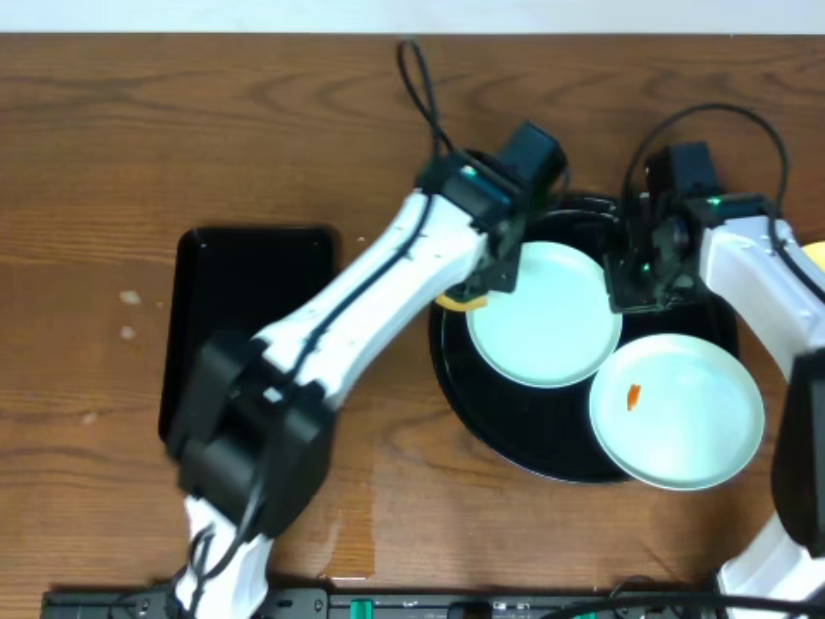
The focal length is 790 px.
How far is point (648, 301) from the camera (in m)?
0.817
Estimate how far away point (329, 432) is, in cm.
47.0
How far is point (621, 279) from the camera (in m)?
0.819
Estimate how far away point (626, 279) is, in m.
0.820
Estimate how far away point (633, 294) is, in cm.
81.7
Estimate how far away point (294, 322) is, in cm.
49.1
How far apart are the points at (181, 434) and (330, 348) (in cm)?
11.1
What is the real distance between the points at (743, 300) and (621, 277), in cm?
22.9
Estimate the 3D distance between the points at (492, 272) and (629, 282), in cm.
16.6
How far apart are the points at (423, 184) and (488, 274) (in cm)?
20.3
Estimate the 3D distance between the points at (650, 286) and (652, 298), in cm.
2.6
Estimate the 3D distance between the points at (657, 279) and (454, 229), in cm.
31.2
